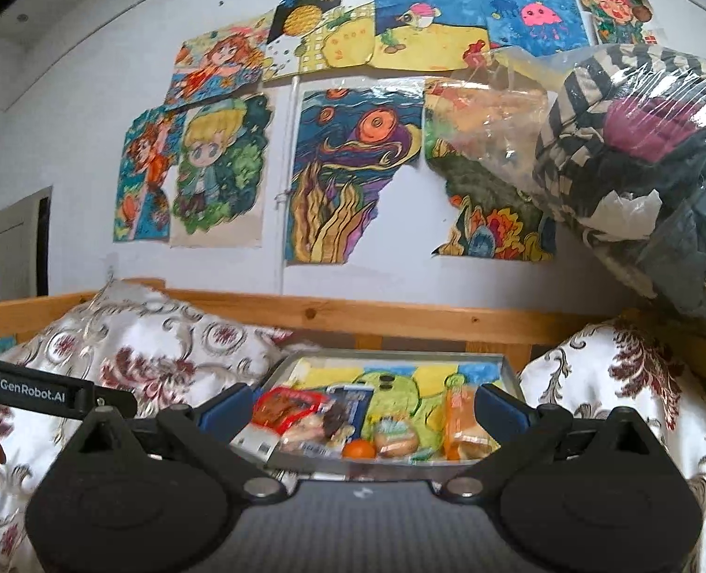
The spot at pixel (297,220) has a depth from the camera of 68.2 centimetres.
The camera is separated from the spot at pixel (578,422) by 7.4 centimetres.
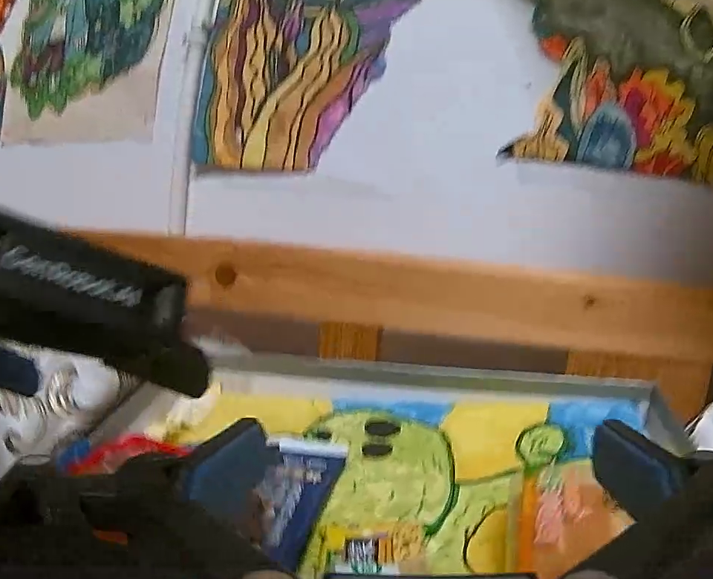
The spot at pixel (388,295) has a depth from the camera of 41.4 centimetres.
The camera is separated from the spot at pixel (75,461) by 28.7 centimetres.
